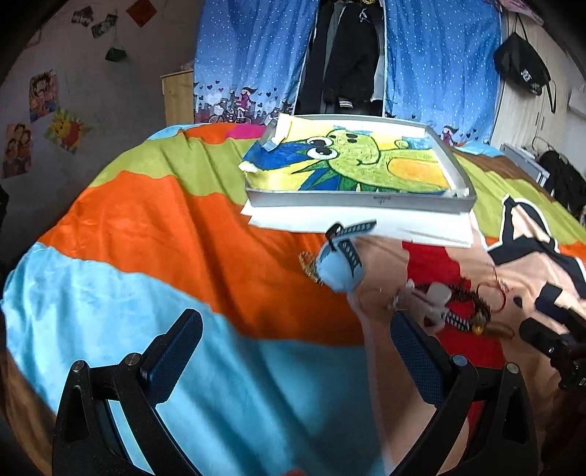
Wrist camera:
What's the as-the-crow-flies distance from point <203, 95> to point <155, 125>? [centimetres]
Just about 129.3 centimetres.

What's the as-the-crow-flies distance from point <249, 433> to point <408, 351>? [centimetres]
Just about 12.5 centimetres.

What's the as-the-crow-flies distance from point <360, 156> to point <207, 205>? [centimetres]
Just about 27.0 centimetres.

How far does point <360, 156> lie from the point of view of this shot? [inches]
About 14.3 inches from the camera.

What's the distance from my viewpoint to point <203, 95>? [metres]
Estimated at 0.932 metres.

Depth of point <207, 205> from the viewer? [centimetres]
30.4 centimetres from the camera.

